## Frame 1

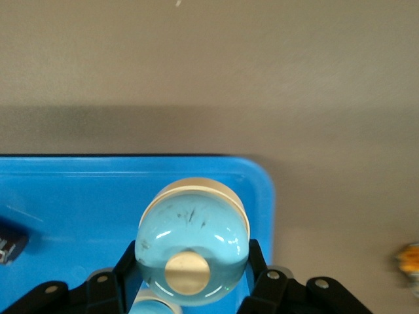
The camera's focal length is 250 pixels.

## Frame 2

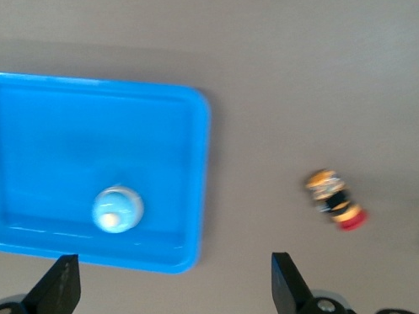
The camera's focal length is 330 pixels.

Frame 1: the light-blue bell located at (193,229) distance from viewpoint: 115 millimeters
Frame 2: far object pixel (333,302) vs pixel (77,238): pixel (77,238)
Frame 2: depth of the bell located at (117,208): 435 millimeters
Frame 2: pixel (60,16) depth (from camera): 403 millimeters
